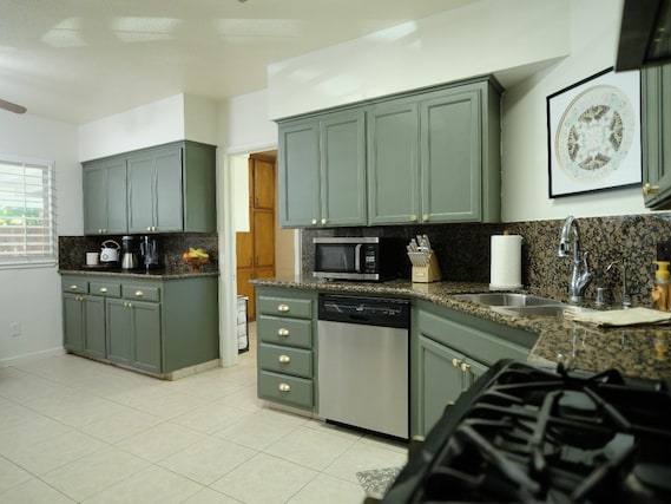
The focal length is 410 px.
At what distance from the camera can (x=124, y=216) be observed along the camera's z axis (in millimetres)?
4379

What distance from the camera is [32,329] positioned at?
4336 millimetres

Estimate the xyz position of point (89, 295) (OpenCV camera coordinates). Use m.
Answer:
(-2.60, 0.46, 4.27)

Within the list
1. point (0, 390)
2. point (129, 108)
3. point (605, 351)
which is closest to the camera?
point (605, 351)

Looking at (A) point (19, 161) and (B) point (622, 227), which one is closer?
(B) point (622, 227)

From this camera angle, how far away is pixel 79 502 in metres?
1.96

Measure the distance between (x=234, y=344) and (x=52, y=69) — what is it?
2849 mm

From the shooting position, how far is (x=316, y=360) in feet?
9.20

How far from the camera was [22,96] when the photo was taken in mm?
3771

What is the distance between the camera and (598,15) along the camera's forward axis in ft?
6.80

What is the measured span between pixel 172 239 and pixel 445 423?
428 centimetres

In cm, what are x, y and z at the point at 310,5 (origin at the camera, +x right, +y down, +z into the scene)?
(-15, -147, 247)

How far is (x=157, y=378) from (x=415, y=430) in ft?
8.20

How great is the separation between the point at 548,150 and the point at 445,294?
101cm

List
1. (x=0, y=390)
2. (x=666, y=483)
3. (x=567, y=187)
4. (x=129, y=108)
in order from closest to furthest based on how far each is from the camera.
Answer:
(x=666, y=483)
(x=567, y=187)
(x=0, y=390)
(x=129, y=108)

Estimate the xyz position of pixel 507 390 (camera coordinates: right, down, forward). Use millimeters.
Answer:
(308, 248, 757)

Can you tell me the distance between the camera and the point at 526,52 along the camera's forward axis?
235 cm

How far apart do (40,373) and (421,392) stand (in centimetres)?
369

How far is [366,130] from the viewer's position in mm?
2874

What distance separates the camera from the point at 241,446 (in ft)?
8.22

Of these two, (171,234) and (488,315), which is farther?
(171,234)

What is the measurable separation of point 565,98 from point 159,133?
3456 mm

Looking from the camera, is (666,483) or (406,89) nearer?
(666,483)
